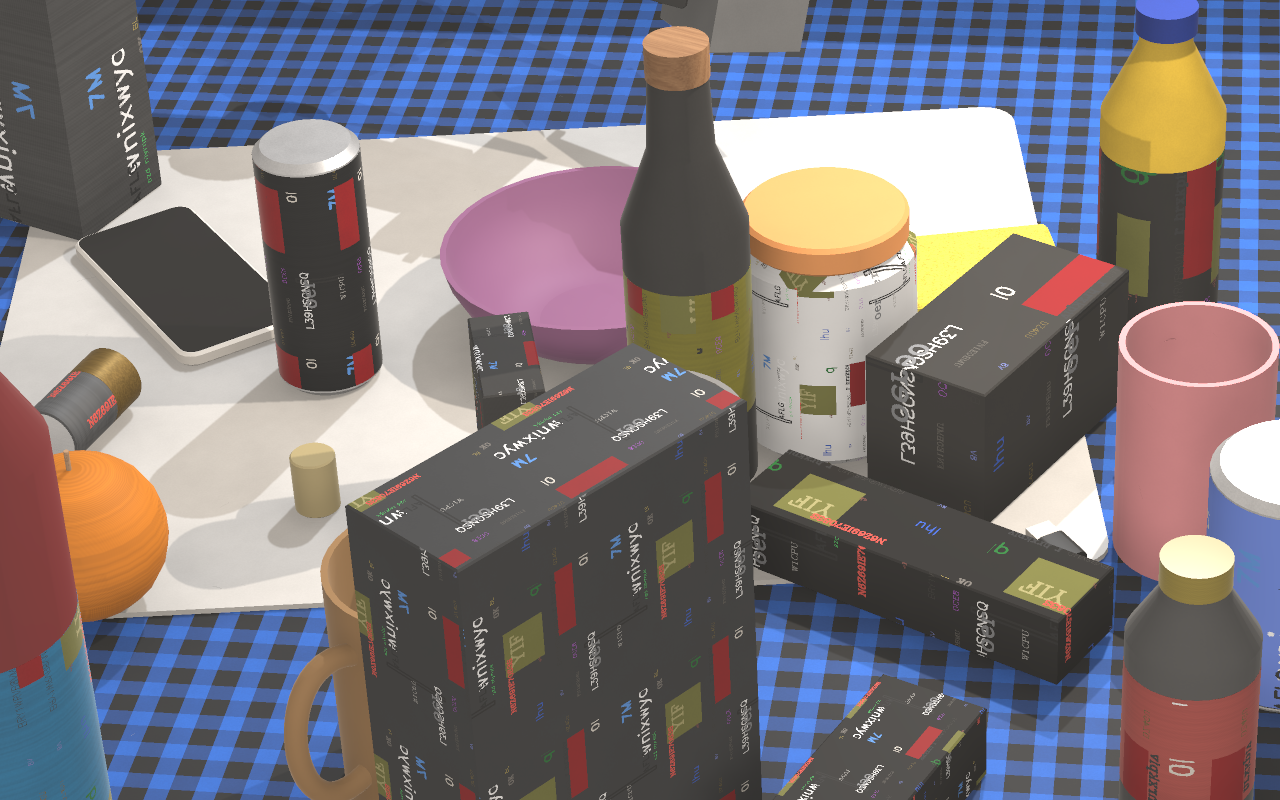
Q1. Determine whether the bottle seen at (688,229) is positioned farther from the camera than pixel (1273,74). Return a boolean.
A1. False

Q2. What's the straight distance from the phone seen at (182,284) over to pixel (1273,74), in m?
A2. 0.64 m.

Q3. Need depth of the phone seen at (182,284) from the camera. Measure in m.
A3. 1.86 m.

Q4. Work out how far pixel (297,748) is from the camera's viewpoint. Measure in m.
A4. 1.44 m.

Q5. Can you see whether pixel (907,451) or pixel (5,797) is farther from the camera?
A5. Pixel (907,451).

Q6. What's the range from the camera to pixel (100,689), in m?
A6. 1.59 m.

Q7. I'm wondering how far pixel (5,797) is from the bottle seen at (688,229). Measure in m.
A7. 0.42 m.

Q8. what's the real distance pixel (947,3) to pixel (297,748)
Measure in m.
A8. 0.83 m.

